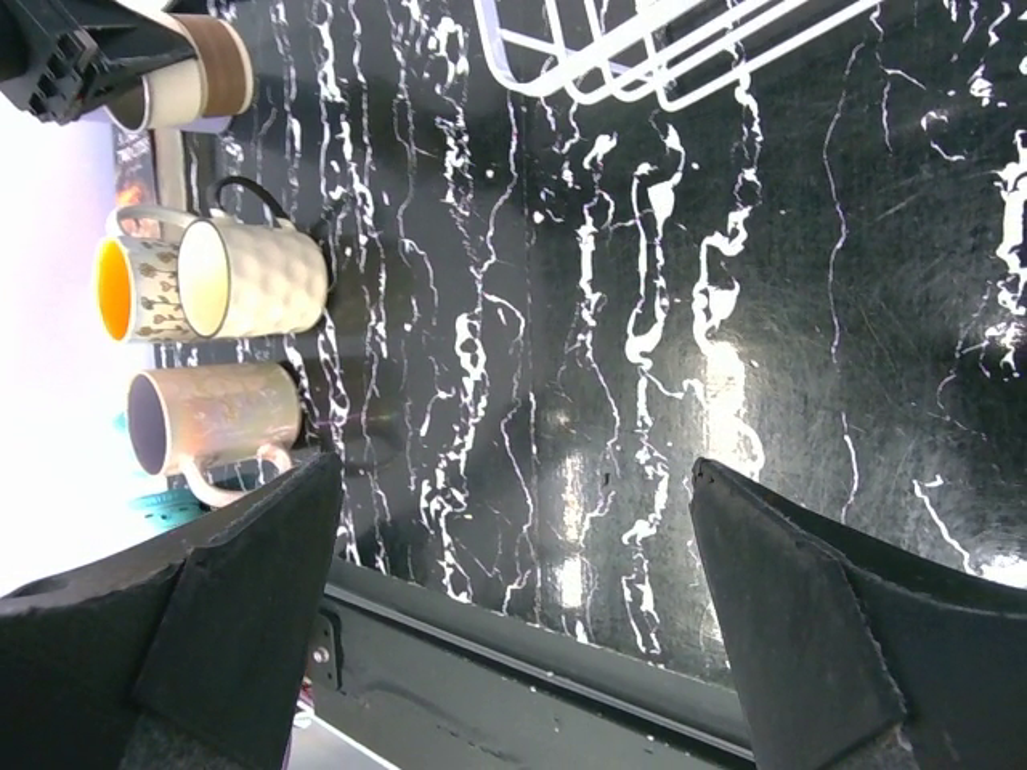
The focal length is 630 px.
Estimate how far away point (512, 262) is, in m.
0.387
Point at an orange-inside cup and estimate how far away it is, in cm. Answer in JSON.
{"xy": [113, 260], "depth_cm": 51.2}
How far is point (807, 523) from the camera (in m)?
0.100
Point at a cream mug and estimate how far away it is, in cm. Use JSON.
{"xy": [198, 417], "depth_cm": 48.3}
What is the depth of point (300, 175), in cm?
52.4
